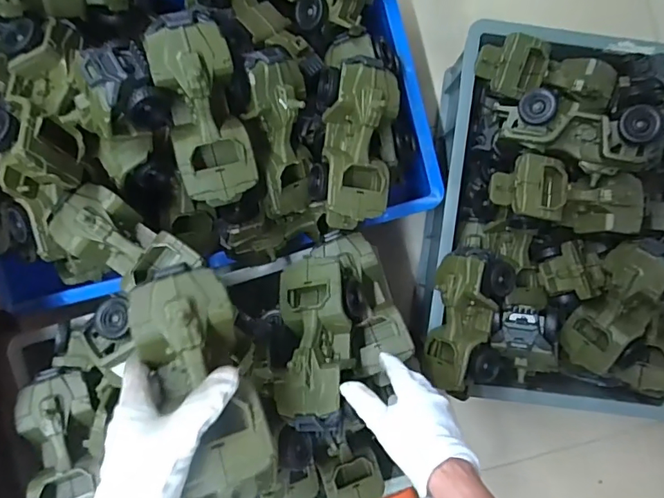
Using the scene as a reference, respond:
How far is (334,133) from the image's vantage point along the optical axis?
591mm

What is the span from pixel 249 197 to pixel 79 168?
0.197m

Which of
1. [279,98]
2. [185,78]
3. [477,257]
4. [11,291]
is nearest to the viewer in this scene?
[185,78]

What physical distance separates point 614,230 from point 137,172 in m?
0.577

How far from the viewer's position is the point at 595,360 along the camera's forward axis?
0.642 meters

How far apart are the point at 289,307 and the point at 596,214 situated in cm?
39.9

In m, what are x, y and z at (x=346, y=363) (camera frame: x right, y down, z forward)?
(0.015, 0.121, 0.523)

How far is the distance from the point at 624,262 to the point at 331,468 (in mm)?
454

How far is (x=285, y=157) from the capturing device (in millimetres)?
583

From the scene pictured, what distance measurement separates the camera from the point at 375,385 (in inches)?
24.05

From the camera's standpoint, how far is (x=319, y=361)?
1.703 feet

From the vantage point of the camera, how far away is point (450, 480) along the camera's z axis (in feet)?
1.300

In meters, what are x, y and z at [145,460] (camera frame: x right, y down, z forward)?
(-0.124, 0.140, 0.327)

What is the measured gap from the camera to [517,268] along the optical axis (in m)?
0.663

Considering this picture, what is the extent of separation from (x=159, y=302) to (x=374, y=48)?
418mm

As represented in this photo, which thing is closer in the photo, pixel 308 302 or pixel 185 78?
pixel 185 78

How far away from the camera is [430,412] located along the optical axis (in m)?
0.457

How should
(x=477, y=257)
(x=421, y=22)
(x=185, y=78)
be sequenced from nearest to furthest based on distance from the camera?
1. (x=185, y=78)
2. (x=477, y=257)
3. (x=421, y=22)

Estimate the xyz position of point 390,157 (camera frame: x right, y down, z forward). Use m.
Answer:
(0.075, -0.116, 0.628)

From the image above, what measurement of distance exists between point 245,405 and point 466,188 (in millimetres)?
489

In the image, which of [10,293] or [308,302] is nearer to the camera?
[308,302]

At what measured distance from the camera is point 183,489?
341 millimetres
